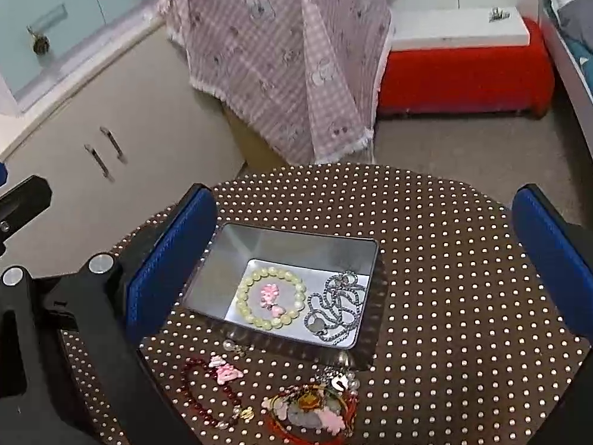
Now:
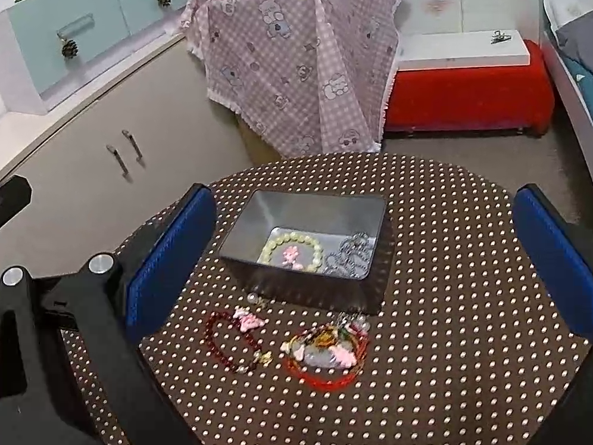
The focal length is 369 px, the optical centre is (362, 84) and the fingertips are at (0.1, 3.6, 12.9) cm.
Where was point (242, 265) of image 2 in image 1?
[213, 319]
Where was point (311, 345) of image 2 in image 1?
[294, 404]
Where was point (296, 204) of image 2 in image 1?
[273, 238]
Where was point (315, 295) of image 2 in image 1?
[298, 347]
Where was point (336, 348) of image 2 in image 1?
[322, 411]
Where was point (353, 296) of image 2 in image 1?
[339, 351]
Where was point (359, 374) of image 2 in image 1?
[349, 433]
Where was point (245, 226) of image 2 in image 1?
[221, 254]
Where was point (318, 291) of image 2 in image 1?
[301, 344]
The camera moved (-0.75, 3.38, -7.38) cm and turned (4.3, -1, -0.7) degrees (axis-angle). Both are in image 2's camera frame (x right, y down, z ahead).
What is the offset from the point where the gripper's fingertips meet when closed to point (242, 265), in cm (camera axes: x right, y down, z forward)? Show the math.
Match in image 1: (213, 319)
Lens distortion: too large to triangulate
Depth: about 28.5 cm
Right of the camera: about -10.7 cm
Down from the camera: about 16.1 cm
Offset = (right, down, depth) - fingertips = (-10.7, 16.1, 28.5) - (0.1, 3.6, 12.9) = (-10.8, 12.5, 15.6) cm
Between the fingers? no
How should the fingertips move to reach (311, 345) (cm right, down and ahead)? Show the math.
Match in image 1: (294, 404)
Lens distortion: too large to triangulate
Depth: about 25.4 cm
Right of the camera: about -4.4 cm
Down from the camera: about 22.2 cm
Offset = (right, down, depth) - fingertips = (-4.4, 22.2, 25.4) - (0.1, 3.6, 12.9) = (-4.5, 18.6, 12.5) cm
Between the fingers? no
